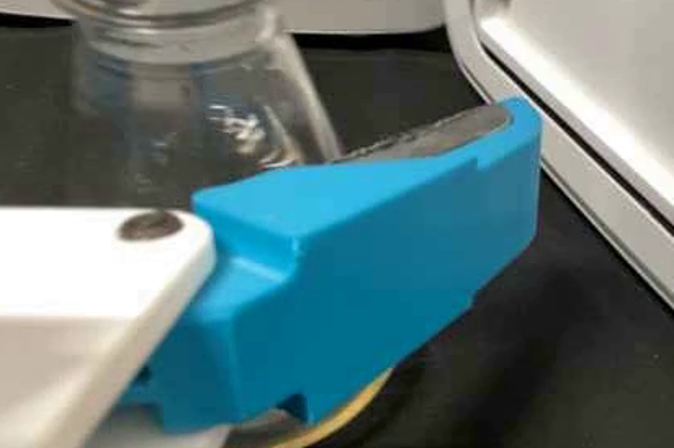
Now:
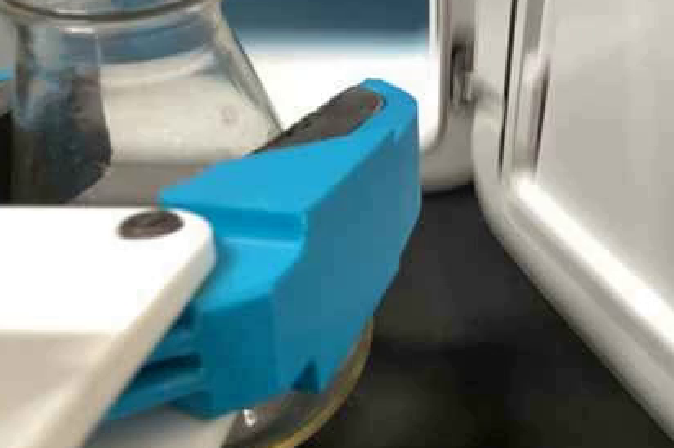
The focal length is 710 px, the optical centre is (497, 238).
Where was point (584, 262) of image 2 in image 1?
[553, 102]
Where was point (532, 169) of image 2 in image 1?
[505, 3]
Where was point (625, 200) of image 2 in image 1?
[599, 27]
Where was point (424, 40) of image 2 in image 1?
out of view
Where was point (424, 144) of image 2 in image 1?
out of view
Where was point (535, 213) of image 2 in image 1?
[506, 55]
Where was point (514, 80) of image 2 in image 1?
out of view
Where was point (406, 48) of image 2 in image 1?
out of view
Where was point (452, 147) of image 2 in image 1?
out of view
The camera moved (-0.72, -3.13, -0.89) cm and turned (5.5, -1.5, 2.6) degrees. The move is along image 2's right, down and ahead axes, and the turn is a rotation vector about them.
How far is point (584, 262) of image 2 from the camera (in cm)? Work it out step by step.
Same point in image 1: (553, 102)
Lens distortion: small
With the camera's turn undone = (553, 102) rotated by (-5.5, 1.5, -2.6) degrees = (566, 169)
Shift in y = 169 - 262 = -93 px
Pixels from centre = 169 - 238 = -69 px
Depth = (focal length * move down - pixels from centre * move ahead) / shift = (710 * (-3.13) - (-69) * (-0.89)) / (-93) = (-2222.3 - 61.41) / (-93) = -2283.71 / (-93) = 24.6 cm
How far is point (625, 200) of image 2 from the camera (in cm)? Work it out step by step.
Same point in image 1: (599, 27)
Lens distortion: small
With the camera's turn undone = (599, 27) rotated by (-5.5, 1.5, -2.6) degrees = (607, 94)
Shift in y = 94 - 200 = -106 px
Pixels from centre = 94 - 238 = -144 px
Depth = (focal length * move down - pixels from centre * move ahead) / shift = (710 * (-3.13) - (-144) * (-0.89)) / (-106) = (-2222.3 - 128.16) / (-106) = -2350.46 / (-106) = 22.2 cm
